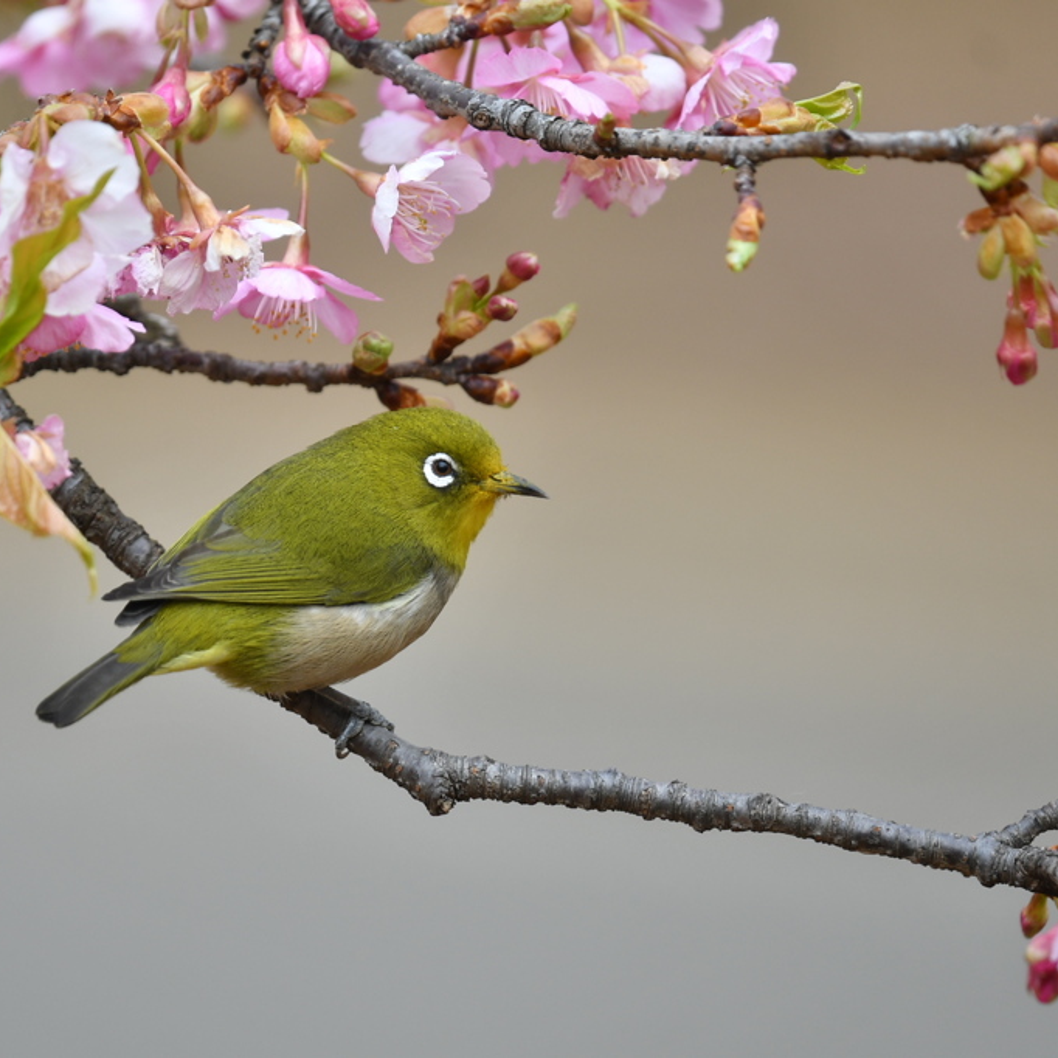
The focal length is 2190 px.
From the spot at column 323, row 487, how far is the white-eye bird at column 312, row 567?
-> 20 millimeters.
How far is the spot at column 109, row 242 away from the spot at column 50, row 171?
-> 12 millimeters.
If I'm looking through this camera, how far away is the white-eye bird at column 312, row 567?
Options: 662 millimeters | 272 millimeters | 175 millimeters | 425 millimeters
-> 425 millimeters
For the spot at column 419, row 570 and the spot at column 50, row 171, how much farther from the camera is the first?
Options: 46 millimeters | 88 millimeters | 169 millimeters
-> 169 millimeters
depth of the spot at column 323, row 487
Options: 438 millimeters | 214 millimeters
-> 438 millimeters
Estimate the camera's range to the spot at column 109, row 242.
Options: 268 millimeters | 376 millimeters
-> 268 millimeters
